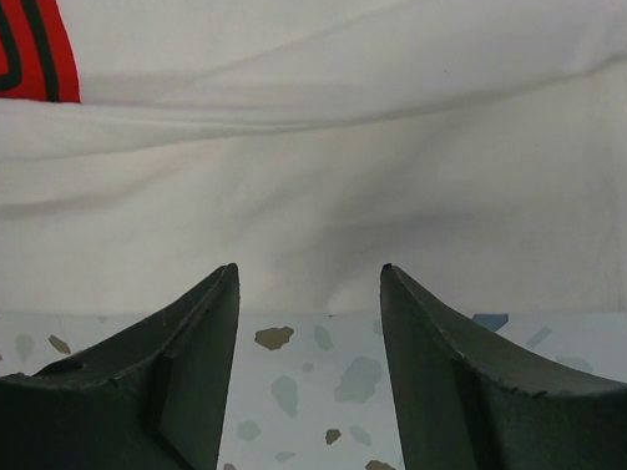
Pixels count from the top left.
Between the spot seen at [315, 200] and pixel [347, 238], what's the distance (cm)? 1.9 cm.
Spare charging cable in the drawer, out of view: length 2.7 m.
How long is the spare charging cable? 2.7 m
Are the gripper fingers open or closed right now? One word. Open
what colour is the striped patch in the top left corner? Red with dark stripes
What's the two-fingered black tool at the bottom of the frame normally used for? It's used for grasping and holding objects.
